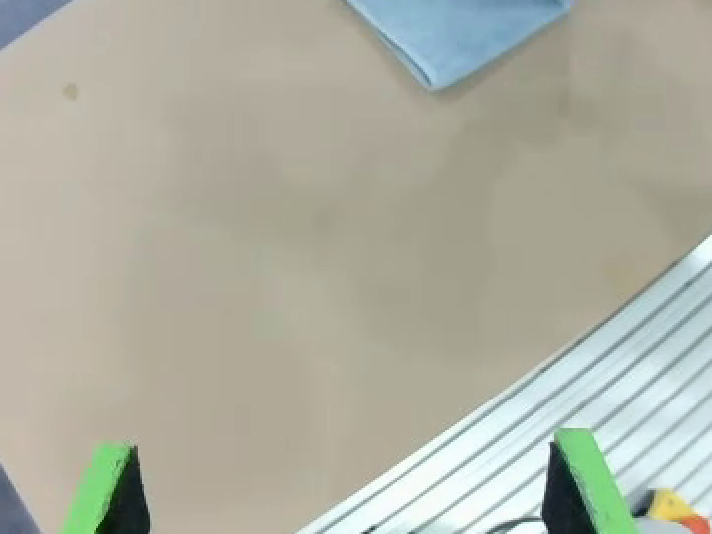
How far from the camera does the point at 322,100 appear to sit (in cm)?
70.0

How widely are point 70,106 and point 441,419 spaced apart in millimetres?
489

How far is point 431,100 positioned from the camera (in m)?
0.699

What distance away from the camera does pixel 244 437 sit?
642mm

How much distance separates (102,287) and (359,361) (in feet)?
0.843

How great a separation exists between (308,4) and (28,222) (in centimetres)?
36.5

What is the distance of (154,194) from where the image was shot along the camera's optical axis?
0.686m

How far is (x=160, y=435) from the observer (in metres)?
0.644

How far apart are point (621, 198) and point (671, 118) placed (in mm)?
110

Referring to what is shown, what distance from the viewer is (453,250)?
671mm

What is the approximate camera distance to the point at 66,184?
2.263 ft

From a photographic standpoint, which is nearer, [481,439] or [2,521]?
[481,439]

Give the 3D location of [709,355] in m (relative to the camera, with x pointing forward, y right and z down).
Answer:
(0.783, 0.418, 0.105)

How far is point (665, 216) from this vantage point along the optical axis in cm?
67.4

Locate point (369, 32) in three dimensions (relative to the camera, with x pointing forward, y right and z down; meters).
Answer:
(0.714, 0.015, -0.239)

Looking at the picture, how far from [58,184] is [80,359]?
180mm

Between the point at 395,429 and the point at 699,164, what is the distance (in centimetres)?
40.6

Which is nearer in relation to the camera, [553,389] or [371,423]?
[371,423]

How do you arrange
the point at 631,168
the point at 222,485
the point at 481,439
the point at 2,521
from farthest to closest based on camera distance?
the point at 2,521 → the point at 481,439 → the point at 631,168 → the point at 222,485

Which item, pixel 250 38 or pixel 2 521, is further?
pixel 2 521

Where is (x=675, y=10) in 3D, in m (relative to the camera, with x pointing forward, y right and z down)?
(0.716, 0.355, -0.283)

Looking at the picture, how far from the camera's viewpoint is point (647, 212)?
2.214 feet

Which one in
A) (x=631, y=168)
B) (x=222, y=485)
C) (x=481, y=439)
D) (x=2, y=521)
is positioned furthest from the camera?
(x=2, y=521)
